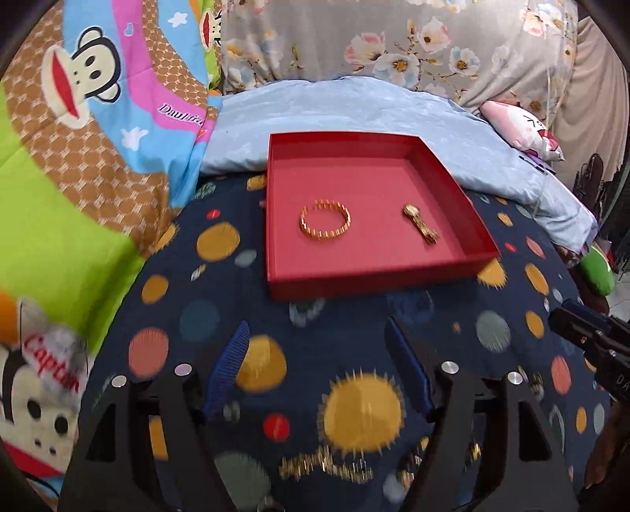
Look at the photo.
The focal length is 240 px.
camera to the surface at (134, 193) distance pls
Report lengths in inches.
10.6 in

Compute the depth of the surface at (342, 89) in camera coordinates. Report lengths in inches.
32.7 in

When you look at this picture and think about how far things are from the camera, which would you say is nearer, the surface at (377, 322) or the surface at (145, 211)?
The surface at (377, 322)

